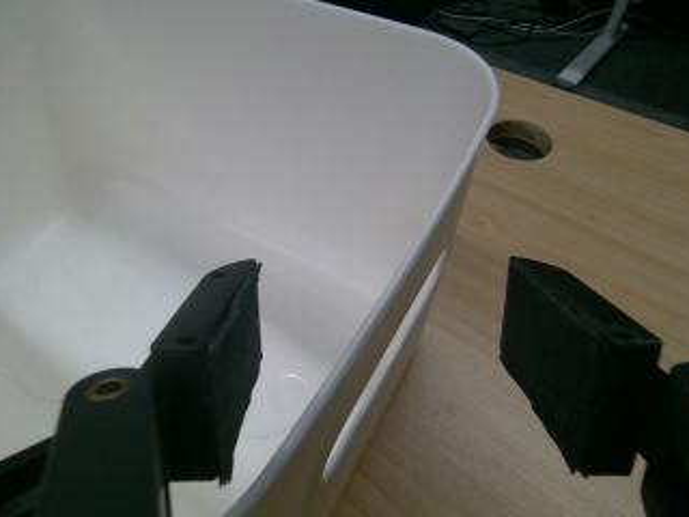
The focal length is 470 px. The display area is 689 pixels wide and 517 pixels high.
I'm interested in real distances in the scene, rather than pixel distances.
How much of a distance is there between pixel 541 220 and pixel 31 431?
1.021ft

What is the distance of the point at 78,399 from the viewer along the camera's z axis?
62 mm

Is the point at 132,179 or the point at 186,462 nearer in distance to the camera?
the point at 186,462

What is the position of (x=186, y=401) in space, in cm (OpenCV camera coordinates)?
(-2.4, 2.1, 7.0)

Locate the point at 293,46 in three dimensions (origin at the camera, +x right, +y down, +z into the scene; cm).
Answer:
(-2.4, -9.9, 21.7)

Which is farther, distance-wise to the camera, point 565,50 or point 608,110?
point 565,50

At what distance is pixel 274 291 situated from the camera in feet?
0.885

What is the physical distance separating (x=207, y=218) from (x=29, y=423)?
0.468 feet

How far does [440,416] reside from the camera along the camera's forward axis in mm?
231

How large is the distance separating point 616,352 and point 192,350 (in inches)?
2.43

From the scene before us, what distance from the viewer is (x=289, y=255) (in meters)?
0.282

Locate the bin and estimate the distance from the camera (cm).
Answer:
(212, 162), 27.7 cm

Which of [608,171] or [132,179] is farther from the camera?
[608,171]

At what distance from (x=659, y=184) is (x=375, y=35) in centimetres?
25.3

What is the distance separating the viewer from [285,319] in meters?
0.260

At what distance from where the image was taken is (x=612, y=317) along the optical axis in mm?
74

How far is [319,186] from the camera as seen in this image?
0.257m

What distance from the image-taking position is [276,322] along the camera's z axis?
0.259 meters
